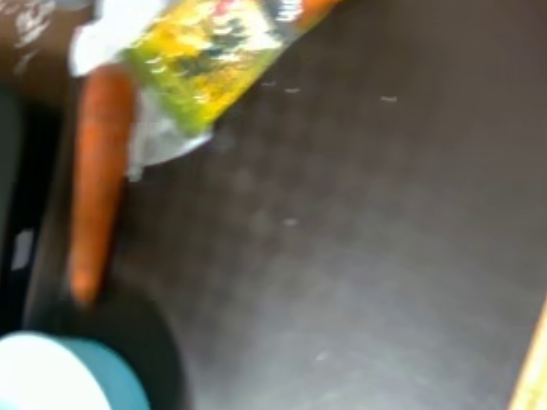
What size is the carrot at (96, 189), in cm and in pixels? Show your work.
True size: about 13.4 cm
Opposite edges: (80, 302), (114, 65)
Size in the image = sqrt((114 - 80)^2 + (302 - 65)^2) = 239 px
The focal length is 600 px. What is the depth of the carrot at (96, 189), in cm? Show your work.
Distance = focal length * true size / size in the image = 600 * 13.4 / 239 = 33.6 cm
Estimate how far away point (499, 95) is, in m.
0.253
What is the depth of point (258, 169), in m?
0.306
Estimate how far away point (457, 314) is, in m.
0.267
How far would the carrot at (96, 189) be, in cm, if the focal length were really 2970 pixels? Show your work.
Distance = focal length * true size / size in the image = 2970 * 13.4 / 239 = 166.5 cm
